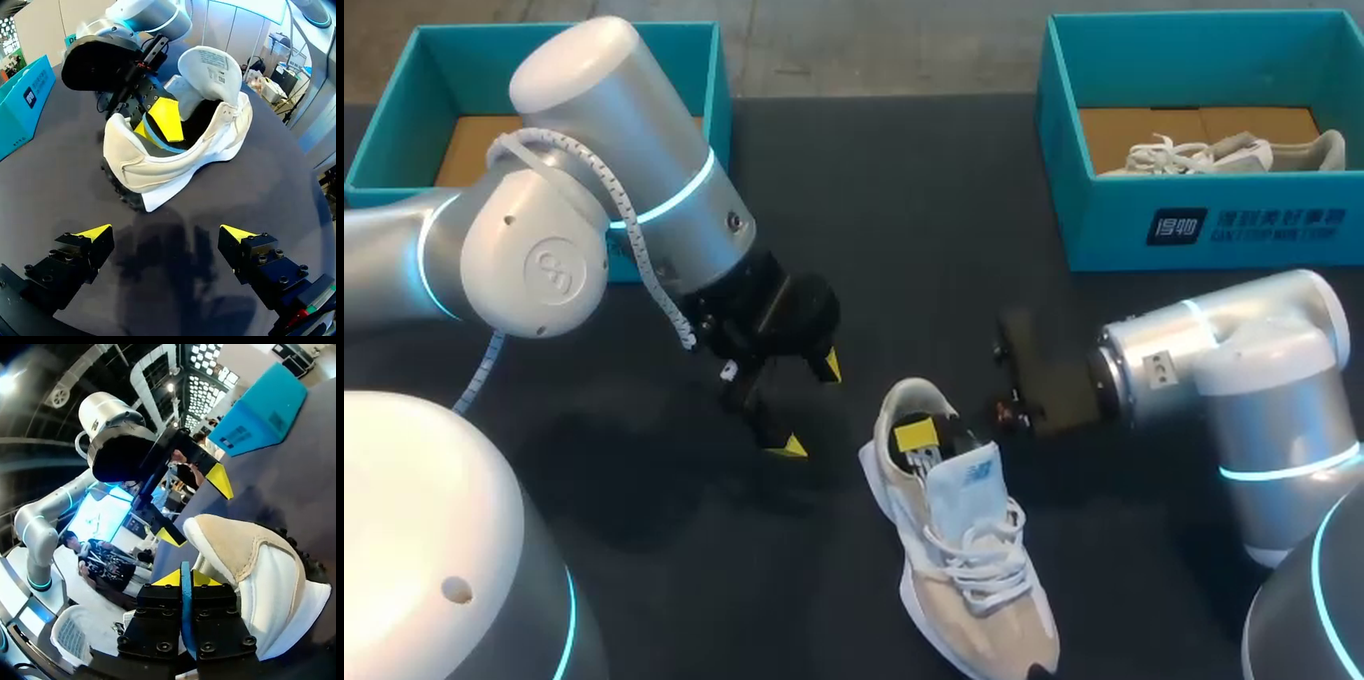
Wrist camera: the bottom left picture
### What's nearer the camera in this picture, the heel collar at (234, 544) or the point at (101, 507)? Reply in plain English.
the heel collar at (234, 544)

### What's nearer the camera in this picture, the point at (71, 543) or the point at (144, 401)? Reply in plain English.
the point at (71, 543)

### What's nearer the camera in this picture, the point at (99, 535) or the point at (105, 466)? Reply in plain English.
the point at (105, 466)

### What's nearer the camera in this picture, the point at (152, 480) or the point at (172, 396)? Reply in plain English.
the point at (152, 480)

